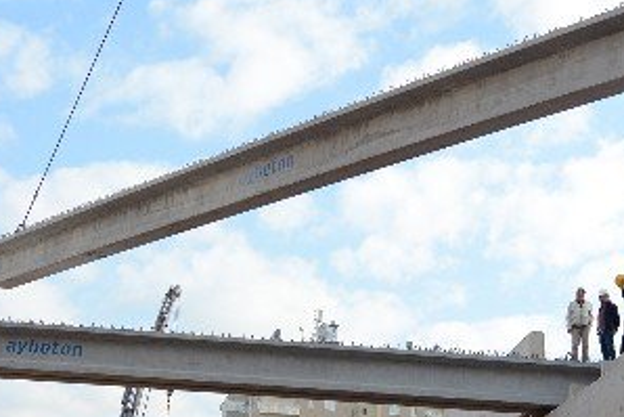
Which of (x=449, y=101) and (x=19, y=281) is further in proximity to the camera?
(x=19, y=281)

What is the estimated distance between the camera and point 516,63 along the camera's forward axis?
77.5 ft

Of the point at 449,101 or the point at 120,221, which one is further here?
the point at 120,221

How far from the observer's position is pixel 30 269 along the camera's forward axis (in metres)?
31.0

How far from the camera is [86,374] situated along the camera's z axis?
28131 millimetres

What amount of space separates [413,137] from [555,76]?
323 centimetres

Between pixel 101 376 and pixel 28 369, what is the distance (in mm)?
1473

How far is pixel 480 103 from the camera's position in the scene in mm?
24225

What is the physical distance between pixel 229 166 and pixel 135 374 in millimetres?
4652

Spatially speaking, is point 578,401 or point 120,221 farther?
point 120,221

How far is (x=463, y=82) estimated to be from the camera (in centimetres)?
2447

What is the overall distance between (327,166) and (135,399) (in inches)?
2036

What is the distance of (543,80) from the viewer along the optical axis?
23.3 m

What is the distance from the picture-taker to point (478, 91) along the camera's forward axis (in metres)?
24.3

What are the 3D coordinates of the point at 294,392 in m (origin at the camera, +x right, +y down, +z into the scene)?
(-0.37, 3.86, 28.46)

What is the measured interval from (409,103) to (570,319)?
574 centimetres

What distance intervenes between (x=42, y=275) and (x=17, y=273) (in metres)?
0.64

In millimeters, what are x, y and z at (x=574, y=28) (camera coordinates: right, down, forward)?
(4336, -2970, 22417)

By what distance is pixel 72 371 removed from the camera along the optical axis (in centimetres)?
2811

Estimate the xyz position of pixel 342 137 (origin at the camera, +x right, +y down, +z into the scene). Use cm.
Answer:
(59, -138, 2647)

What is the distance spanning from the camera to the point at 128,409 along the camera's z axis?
75324mm
